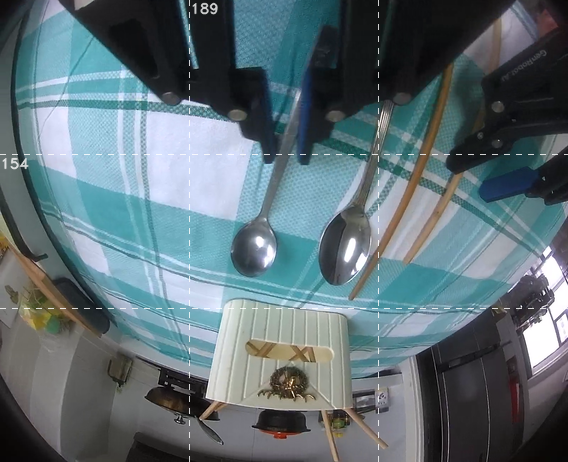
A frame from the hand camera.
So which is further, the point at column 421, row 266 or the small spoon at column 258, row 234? the point at column 421, row 266
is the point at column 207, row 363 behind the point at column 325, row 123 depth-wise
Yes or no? yes
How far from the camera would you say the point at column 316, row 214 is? ~15.5 cm
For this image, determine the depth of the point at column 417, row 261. ~18.4 cm
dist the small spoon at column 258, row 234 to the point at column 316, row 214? ~4.4 cm
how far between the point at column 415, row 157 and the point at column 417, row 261 ~11.4 cm
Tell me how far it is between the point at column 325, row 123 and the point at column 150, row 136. ~11.5 cm
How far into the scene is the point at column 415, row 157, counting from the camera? ~11.9 cm
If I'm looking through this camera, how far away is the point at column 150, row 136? ~12.0 cm
